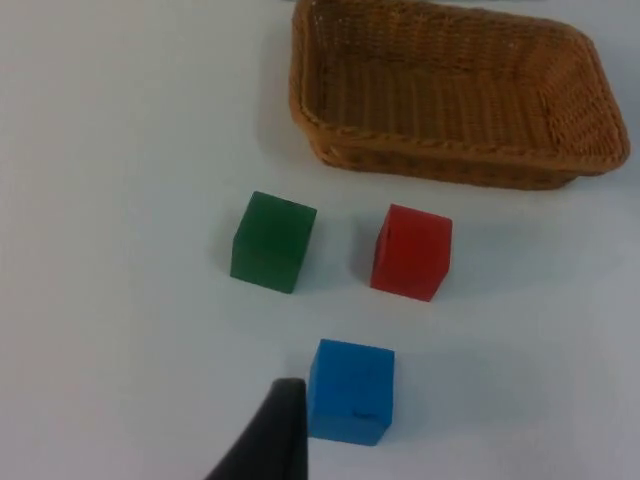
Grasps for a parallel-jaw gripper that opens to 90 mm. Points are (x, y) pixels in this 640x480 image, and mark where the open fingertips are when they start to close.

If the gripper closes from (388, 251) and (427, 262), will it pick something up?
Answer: No

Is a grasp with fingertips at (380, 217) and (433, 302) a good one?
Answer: Yes

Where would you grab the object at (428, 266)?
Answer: [[364, 246], [451, 267]]

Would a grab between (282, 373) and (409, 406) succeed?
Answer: Yes

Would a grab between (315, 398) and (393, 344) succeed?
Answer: No

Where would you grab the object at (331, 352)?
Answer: [[292, 388], [398, 404]]

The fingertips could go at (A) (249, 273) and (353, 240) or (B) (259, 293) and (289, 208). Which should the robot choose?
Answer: B

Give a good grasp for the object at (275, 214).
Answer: [[227, 234], [318, 261]]

